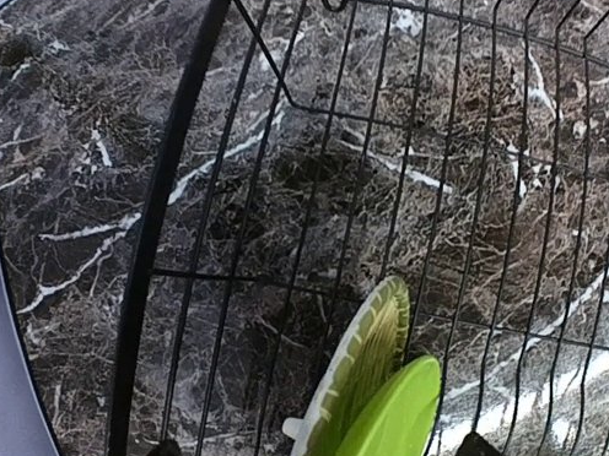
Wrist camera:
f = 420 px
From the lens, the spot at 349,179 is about 287 mm away.
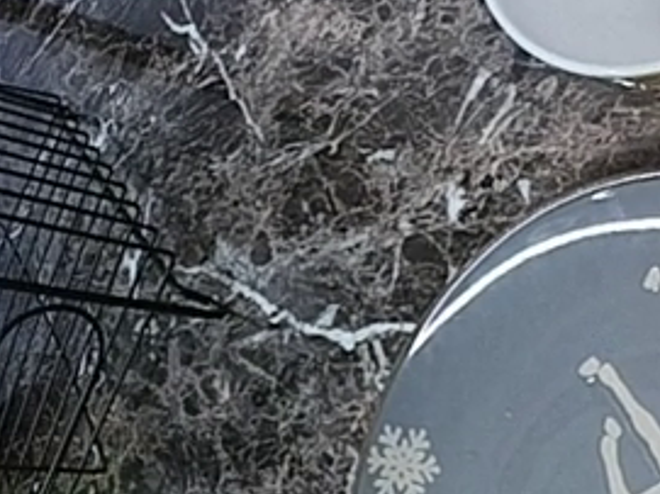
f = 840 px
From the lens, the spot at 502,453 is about 245 mm away.
